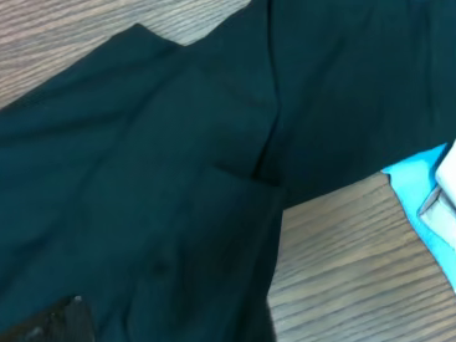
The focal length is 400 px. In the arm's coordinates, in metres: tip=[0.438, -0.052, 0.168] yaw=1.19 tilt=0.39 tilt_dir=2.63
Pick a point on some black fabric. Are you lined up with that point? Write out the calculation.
Black fabric: at (107, 197)
Spot straight below the gripper: (267, 212)
Gap right in the image ≈ -0.103 m
Gap up in the image ≈ 0.009 m
Image right, in the arm's axes = (cos(yaw), sin(yaw)) = (cos(1.19), sin(1.19)) = (0.372, 0.928)
Image up, in the arm's axes = (-sin(yaw), cos(yaw)) = (-0.928, 0.372)
Move = gap right × image right + gap up × image up = -0.103 × (0.372, 0.928) + 0.009 × (-0.928, 0.372) = (-0.047, -0.092) m
Goal = tip + move = (0.438, -0.052) + (-0.047, -0.092) = (0.391, -0.144) m
Distance to move = √((-0.047)² + (-0.092)²) = 0.103 m
Lined up (within 0.02 m)? 0.103 ≥ 0.02, so no
